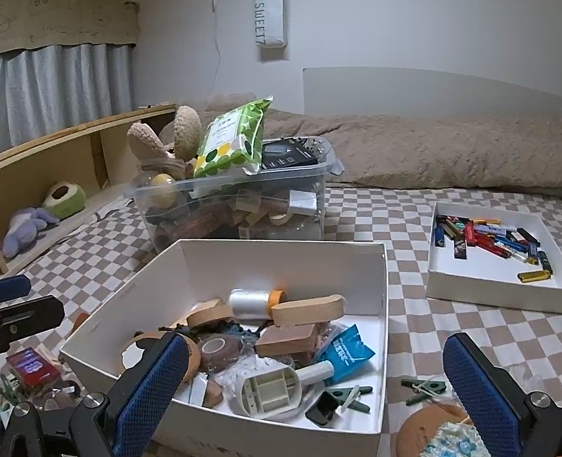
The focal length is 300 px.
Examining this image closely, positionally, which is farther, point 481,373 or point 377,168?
point 377,168

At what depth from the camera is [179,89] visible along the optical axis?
51.14 inches

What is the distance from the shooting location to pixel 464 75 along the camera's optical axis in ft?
3.09

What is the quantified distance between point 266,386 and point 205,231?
322mm

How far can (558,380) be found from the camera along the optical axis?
0.21 metres

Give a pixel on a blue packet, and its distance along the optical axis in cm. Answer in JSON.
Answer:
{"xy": [344, 352], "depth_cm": 32.5}

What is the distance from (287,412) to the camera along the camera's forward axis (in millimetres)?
266

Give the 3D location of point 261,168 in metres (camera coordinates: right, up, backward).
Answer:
(-0.033, 0.098, -0.483)

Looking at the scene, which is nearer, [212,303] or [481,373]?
[481,373]

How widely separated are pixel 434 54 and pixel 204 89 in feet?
3.30

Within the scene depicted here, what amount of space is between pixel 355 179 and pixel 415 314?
598mm

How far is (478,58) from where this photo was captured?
0.89m

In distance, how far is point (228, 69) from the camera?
120.7cm

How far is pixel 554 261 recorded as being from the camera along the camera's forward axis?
15.72 inches

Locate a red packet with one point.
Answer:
(33, 364)

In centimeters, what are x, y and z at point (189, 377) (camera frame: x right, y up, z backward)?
(-9.8, -14.9, -27.3)

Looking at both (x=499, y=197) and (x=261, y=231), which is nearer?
(x=261, y=231)

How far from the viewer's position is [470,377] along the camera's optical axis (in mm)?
75

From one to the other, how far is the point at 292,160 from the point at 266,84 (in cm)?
87.1
